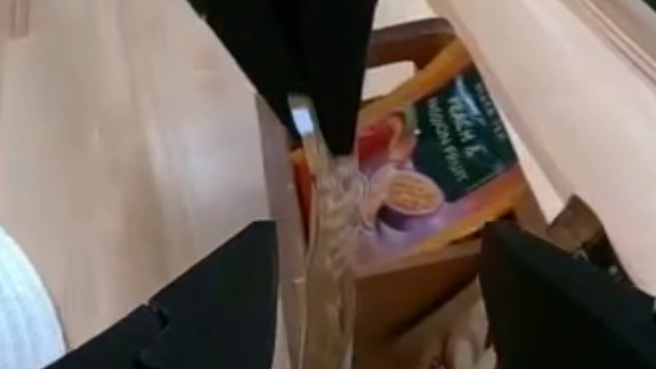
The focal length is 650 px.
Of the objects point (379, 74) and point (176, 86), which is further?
point (176, 86)

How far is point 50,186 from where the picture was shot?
11.08 inches

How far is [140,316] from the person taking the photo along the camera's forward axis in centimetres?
7.2

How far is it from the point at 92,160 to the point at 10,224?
0.139 feet

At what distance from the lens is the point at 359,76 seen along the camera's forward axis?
10.8 centimetres

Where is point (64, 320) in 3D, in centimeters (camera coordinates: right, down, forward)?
(-9.6, 4.9, 23.9)

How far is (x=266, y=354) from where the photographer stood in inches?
3.77

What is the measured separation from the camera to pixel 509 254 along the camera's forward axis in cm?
9.2

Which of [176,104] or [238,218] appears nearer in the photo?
[238,218]

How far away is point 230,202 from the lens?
264mm

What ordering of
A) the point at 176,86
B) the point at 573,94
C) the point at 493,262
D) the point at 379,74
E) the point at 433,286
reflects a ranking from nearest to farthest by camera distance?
the point at 493,262, the point at 433,286, the point at 379,74, the point at 573,94, the point at 176,86

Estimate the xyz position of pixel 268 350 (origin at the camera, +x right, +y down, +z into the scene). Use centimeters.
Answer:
(-0.9, 2.4, 9.8)

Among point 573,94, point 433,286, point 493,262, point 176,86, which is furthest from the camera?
point 176,86

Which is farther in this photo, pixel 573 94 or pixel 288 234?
pixel 573 94

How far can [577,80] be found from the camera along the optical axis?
28.1 cm

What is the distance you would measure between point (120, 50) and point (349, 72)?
0.855ft

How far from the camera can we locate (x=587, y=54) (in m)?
0.290

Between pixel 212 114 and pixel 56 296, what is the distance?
102mm

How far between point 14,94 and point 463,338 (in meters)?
0.258

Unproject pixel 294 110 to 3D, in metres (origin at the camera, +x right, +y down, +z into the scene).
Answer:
(-0.006, -0.013, 0.113)

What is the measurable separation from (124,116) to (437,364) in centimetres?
19.2

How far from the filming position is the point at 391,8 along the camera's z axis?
0.329 m
